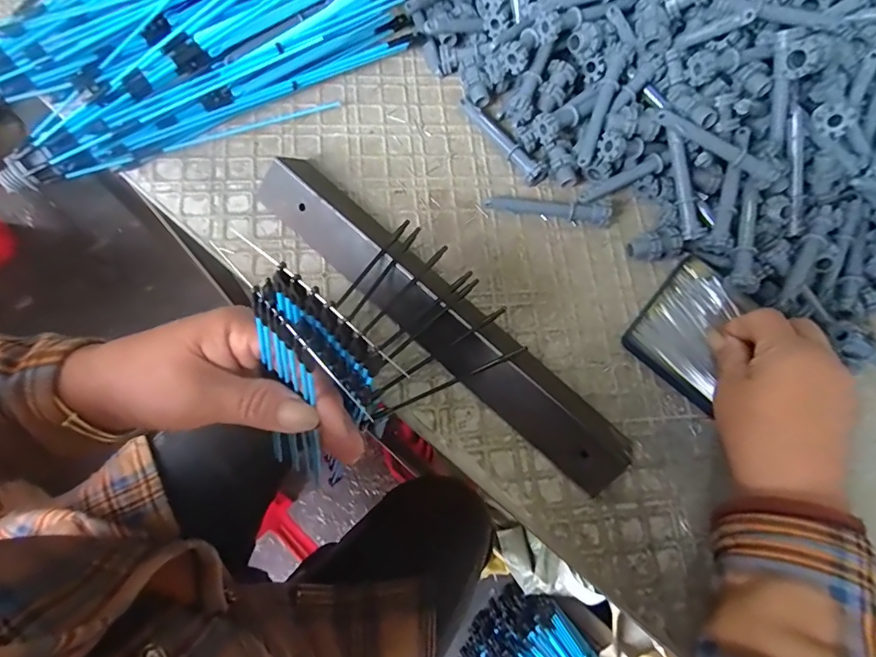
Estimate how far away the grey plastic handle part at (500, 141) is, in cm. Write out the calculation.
Edge pixels: (461, 100), (542, 180)
Physical size ~ 9.3 cm
Size in the image = sqrt((542 - 461)**2 + (180 - 100)**2) = 114 px
Focal length ~ 480 px
Depth = focal length * physical size / size in the image = 480 * 9.3 / 114 = 39.2 cm
